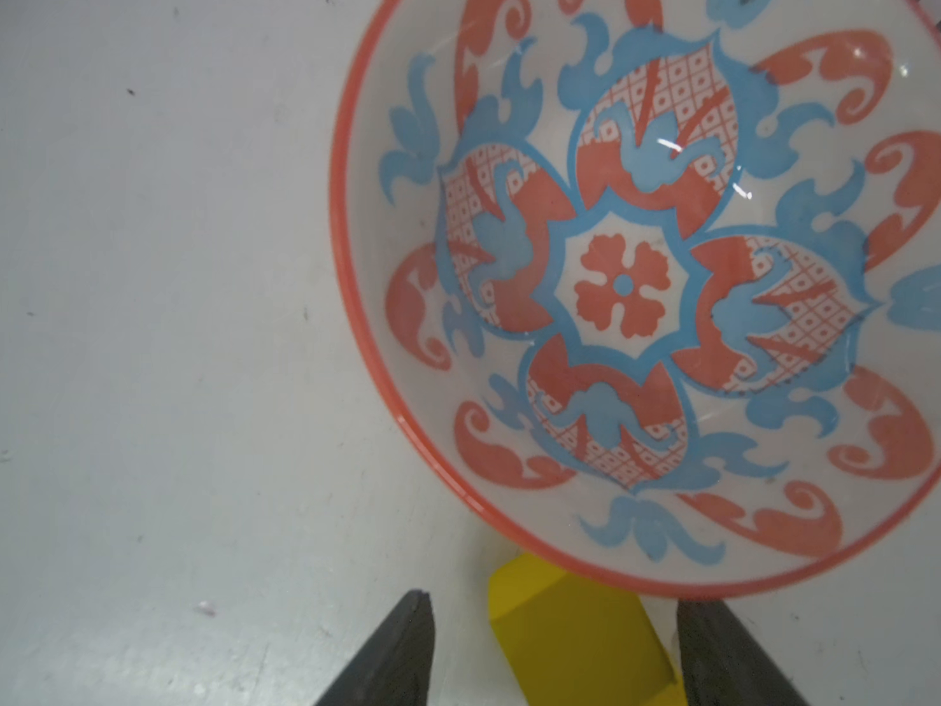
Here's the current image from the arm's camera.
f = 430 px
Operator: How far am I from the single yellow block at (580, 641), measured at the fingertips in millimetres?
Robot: 10 mm
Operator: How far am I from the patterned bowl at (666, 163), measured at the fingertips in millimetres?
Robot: 111 mm
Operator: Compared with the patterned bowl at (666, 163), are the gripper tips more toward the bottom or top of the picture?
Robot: bottom
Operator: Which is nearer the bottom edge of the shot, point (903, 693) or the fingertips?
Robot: point (903, 693)
